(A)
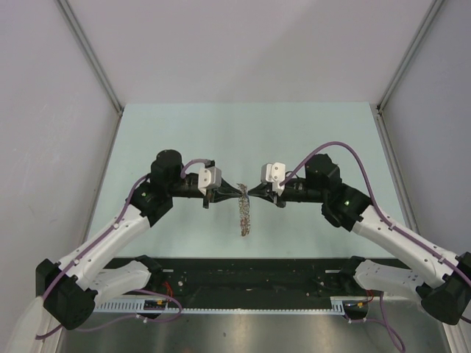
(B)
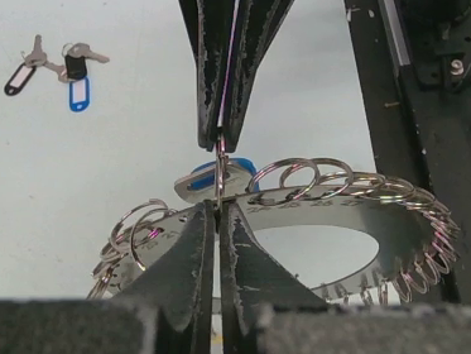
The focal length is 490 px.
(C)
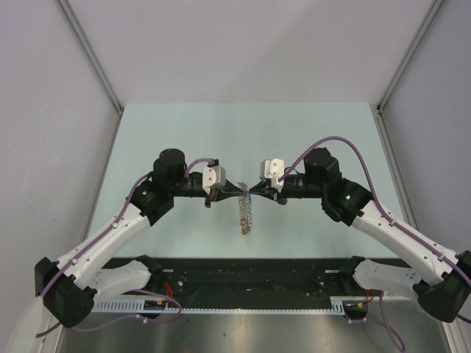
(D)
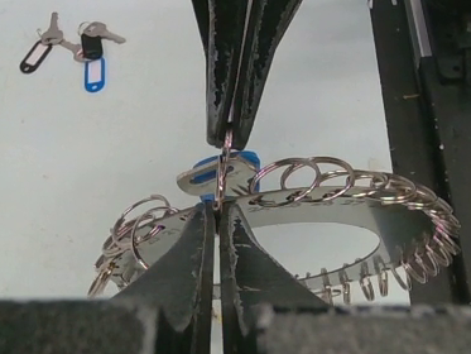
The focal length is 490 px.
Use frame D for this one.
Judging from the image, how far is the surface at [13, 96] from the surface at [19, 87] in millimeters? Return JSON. {"result_mm": 12}
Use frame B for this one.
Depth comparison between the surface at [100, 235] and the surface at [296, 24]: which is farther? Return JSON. {"result": "surface at [296, 24]"}
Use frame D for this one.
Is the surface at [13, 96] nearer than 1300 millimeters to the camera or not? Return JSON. {"result": true}
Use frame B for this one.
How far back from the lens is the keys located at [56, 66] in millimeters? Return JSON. {"result_mm": 554}
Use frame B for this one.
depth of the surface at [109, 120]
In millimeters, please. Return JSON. {"result_mm": 506}
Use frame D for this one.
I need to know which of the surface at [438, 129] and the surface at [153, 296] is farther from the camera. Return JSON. {"result": "surface at [438, 129]"}
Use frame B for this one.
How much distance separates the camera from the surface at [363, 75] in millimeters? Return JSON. {"result_mm": 500}
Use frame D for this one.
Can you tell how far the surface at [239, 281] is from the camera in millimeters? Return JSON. {"result_mm": 89}
